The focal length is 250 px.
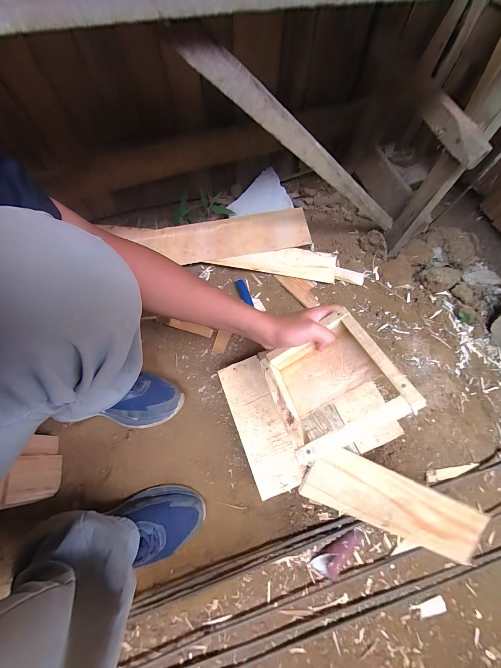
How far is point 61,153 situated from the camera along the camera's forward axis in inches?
26.33

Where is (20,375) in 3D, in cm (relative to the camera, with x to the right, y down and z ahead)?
(-14.7, 2.6, 15.8)

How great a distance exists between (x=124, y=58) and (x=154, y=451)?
2.665ft

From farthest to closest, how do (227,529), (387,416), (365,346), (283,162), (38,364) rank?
(283,162) → (227,529) → (365,346) → (387,416) → (38,364)

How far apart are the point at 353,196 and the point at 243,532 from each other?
747 millimetres

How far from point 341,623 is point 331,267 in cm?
77.0

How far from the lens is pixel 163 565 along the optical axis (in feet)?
1.538

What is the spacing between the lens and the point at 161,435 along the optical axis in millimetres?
510

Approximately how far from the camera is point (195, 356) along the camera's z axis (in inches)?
24.84

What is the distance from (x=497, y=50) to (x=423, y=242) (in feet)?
1.384

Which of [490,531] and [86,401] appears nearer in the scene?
[86,401]

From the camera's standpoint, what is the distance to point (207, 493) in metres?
0.491

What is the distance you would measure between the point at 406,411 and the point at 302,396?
0.129 metres

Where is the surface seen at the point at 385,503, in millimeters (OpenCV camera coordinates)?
(227, 285, 417)

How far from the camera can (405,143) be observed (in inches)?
34.17

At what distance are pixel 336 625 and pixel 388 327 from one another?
0.612 metres

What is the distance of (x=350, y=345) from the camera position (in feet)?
1.154

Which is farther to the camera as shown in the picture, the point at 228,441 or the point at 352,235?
the point at 352,235

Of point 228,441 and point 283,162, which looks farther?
point 283,162

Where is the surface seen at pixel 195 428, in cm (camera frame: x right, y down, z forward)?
(-11.6, 19.7, 51.8)

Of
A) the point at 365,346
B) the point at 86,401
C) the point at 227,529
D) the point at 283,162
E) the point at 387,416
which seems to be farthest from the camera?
the point at 283,162

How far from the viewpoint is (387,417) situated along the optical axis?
276 millimetres

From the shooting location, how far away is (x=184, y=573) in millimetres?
464
